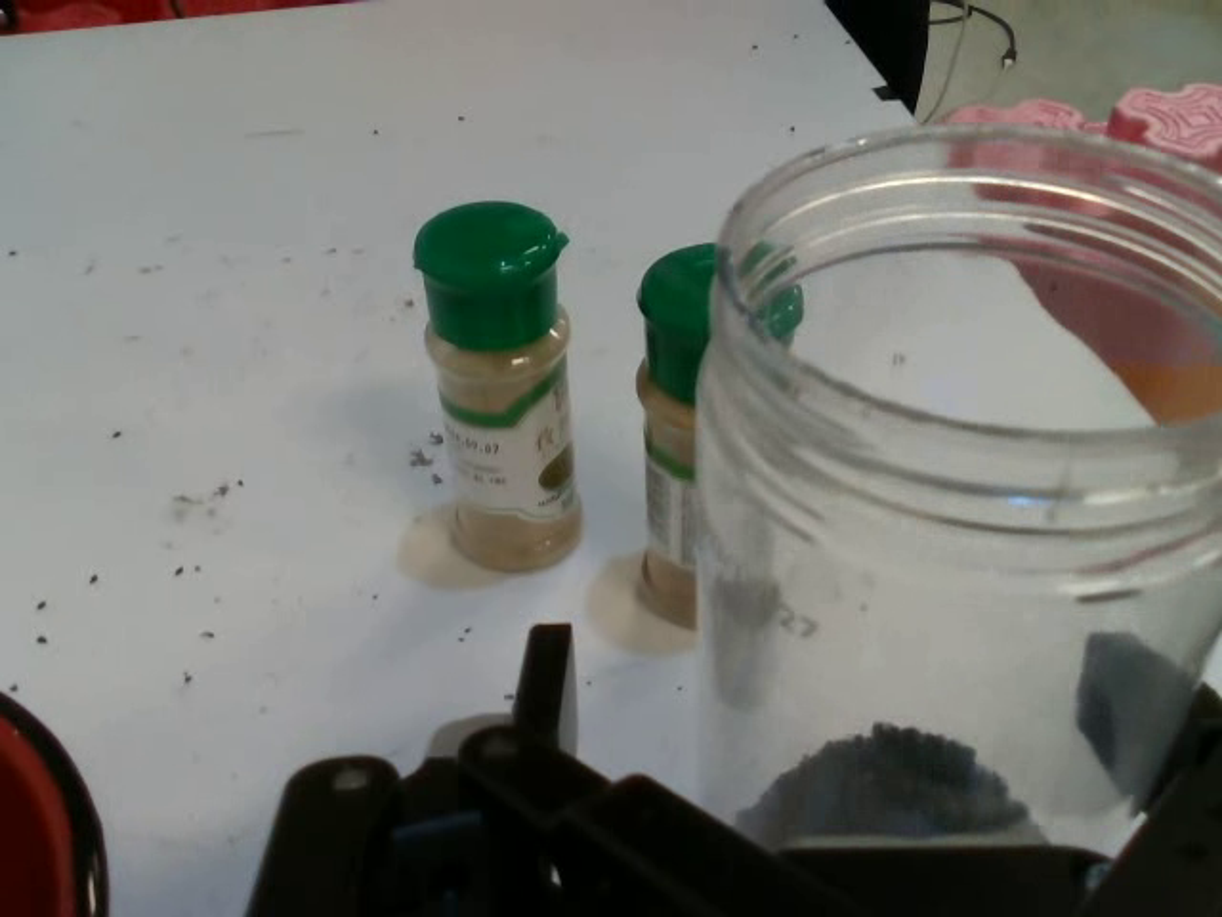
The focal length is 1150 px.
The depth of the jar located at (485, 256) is 27.8 cm.
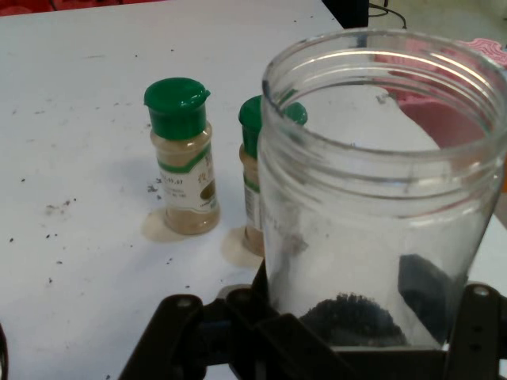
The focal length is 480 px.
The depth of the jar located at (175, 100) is 27.3 cm.
